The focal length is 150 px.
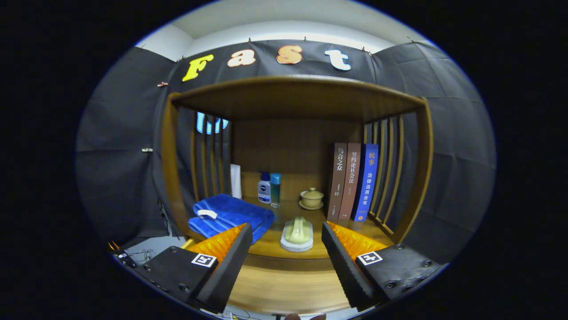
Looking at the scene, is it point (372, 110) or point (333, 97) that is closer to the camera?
point (333, 97)

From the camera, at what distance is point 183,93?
0.696 ft

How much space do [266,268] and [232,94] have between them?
435 millimetres

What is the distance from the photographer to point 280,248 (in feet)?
0.920

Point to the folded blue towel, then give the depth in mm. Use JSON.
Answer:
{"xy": [230, 215], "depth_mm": 316}

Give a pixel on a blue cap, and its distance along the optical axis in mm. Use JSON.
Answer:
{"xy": [265, 177], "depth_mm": 530}

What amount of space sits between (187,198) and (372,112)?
4.408 ft

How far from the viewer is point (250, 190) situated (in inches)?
23.52

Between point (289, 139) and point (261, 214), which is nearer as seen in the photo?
point (261, 214)

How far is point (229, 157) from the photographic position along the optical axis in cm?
54.8

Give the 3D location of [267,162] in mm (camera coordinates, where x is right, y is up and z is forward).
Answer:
(-78, 16, 571)

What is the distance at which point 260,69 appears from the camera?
2.658ft

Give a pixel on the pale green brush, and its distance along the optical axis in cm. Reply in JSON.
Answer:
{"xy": [297, 230], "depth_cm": 29.6}

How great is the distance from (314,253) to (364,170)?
0.275 meters

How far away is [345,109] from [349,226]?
0.378 m

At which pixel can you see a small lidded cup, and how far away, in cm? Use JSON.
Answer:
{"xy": [311, 198], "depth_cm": 47.2}

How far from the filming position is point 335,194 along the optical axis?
1.298 feet

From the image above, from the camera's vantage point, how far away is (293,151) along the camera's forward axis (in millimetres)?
556

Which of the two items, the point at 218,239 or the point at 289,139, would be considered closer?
the point at 218,239

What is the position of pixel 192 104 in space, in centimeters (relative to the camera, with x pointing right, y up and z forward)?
(-23.0, 17.2, 26.7)

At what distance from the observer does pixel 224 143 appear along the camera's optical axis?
534mm
